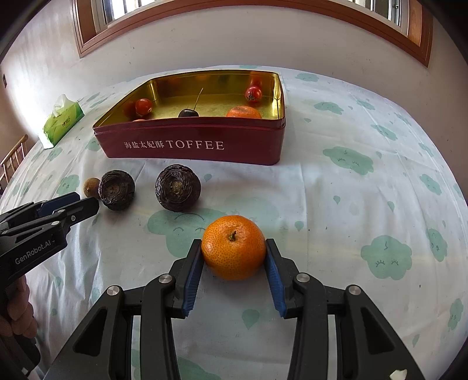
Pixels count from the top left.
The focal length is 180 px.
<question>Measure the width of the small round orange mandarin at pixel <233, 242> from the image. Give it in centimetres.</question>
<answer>~3.8 centimetres</answer>
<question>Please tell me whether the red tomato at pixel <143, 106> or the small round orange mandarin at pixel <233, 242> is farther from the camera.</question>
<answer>the red tomato</answer>
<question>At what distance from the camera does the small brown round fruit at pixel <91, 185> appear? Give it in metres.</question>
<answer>~0.148 metres</answer>
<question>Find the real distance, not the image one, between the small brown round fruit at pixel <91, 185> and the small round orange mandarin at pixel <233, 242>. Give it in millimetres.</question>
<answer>~163 millimetres</answer>
